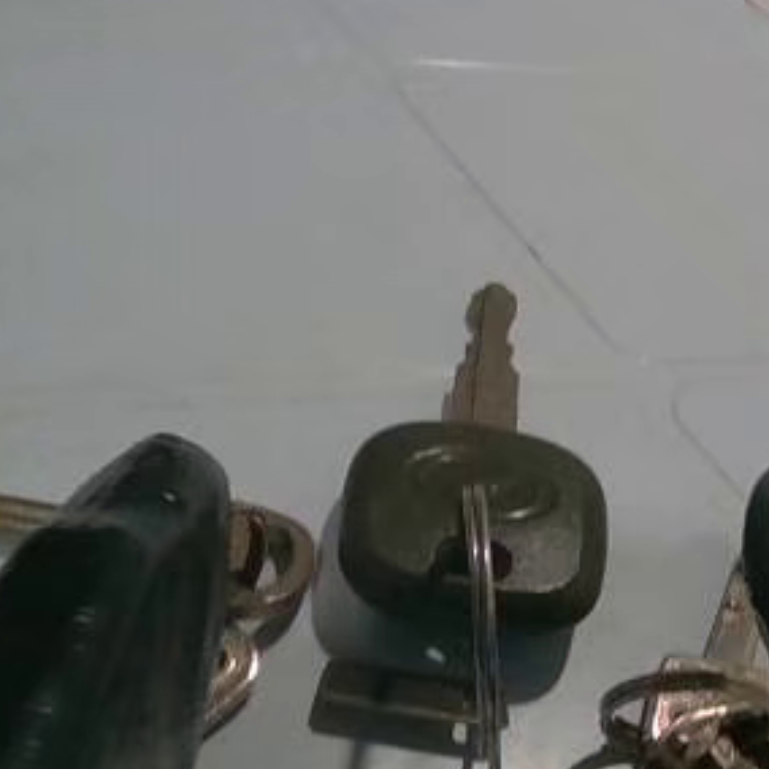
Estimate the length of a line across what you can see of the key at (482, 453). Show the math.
Actual size ≈ 2.7 cm
Endpoints: (365, 445), (581, 461)
Size in the image = sqrt((581 - 365)^2 + (461 - 445)^2) = 217 px
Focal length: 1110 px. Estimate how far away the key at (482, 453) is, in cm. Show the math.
Depth = focal length * actual size / size in the image = 1110 * 2.7 / 217 = 13.8 cm
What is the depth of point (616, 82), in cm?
26.1
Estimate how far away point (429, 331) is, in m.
0.17
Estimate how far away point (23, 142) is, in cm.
19.6
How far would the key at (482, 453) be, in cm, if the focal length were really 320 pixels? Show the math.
Depth = focal length * actual size / size in the image = 320 * 2.7 / 217 = 4.0 cm
